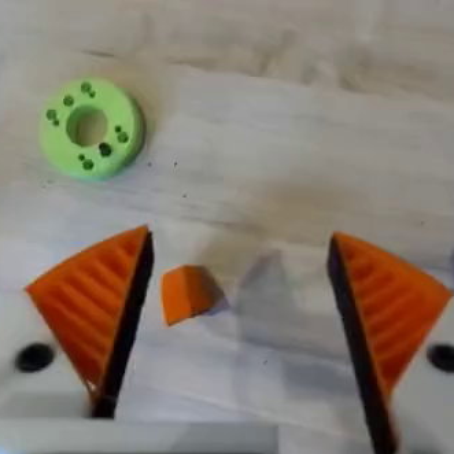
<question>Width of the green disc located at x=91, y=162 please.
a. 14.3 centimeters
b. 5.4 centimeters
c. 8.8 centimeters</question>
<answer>c.</answer>
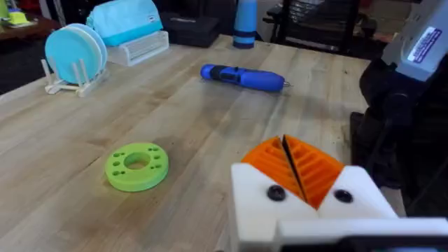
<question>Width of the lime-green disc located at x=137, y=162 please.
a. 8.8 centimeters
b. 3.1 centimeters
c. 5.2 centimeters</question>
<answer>a.</answer>
